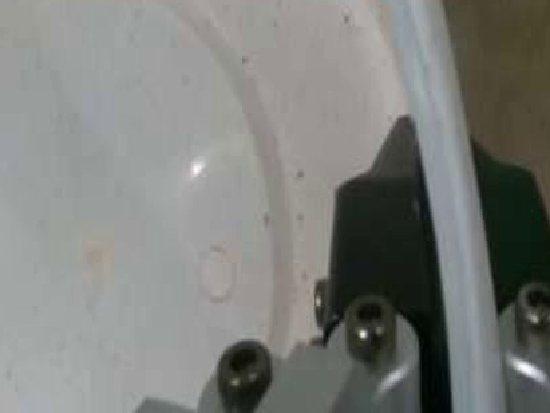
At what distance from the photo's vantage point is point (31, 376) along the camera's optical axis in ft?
0.736

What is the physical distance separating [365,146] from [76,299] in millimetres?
99

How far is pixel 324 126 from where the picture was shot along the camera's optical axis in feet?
0.631

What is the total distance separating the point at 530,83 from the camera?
627 mm

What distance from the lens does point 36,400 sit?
0.224m

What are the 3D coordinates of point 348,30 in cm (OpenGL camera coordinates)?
(2.1, 3.8, -18.6)

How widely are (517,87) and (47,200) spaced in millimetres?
527

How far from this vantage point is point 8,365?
0.227m

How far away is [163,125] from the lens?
8.17 inches

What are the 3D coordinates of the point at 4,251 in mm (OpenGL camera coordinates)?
(-85, -10, -226)

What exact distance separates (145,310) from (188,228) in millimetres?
23

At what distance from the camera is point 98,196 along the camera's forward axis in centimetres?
21.5

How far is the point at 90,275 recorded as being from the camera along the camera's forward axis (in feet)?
0.714

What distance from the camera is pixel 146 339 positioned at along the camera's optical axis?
0.213m

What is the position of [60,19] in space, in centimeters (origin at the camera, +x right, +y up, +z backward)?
(-6.7, 4.5, -21.5)

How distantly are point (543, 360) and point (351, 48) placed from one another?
0.109 metres

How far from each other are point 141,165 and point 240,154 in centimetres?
3.2
